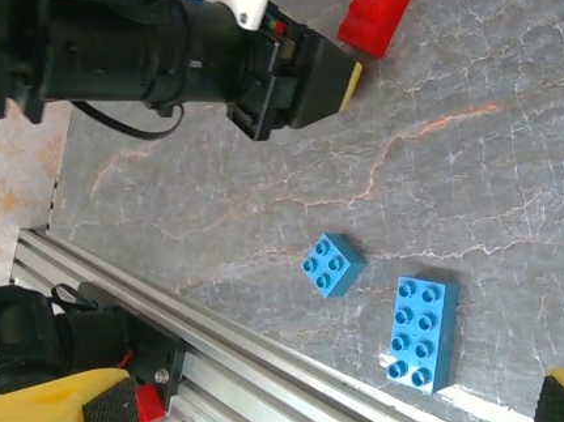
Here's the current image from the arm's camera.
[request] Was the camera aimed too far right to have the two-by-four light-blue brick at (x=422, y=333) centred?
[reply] no
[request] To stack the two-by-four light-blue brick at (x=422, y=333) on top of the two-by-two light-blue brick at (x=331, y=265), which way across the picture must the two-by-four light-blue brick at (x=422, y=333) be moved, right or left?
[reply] left
